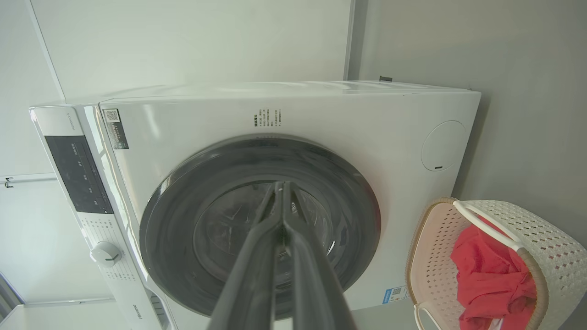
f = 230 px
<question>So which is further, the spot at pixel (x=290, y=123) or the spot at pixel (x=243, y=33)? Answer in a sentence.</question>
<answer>The spot at pixel (x=243, y=33) is the more distant one.</answer>
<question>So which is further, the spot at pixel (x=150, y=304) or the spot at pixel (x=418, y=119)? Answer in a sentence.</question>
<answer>The spot at pixel (x=150, y=304) is the more distant one.</answer>
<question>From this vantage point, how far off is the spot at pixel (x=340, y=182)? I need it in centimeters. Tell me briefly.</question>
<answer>Looks like 45.5 cm.</answer>
